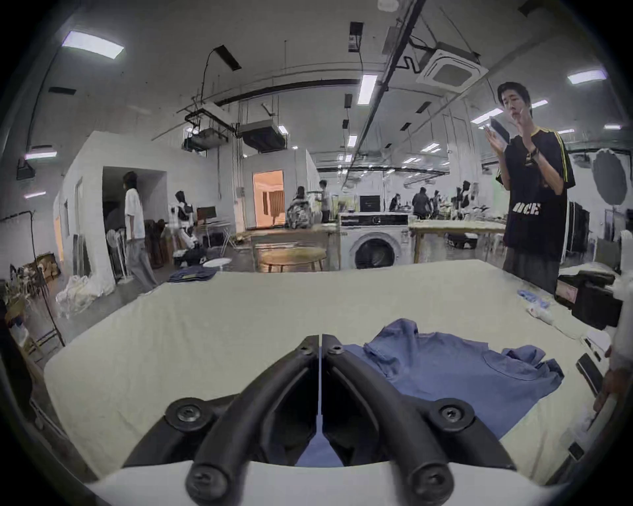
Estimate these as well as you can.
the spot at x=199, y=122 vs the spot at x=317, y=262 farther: The spot at x=199, y=122.
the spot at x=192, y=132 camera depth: 3.97 metres.
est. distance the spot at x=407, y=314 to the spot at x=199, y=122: 6.16 metres.
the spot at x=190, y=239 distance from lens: 3.20 metres.
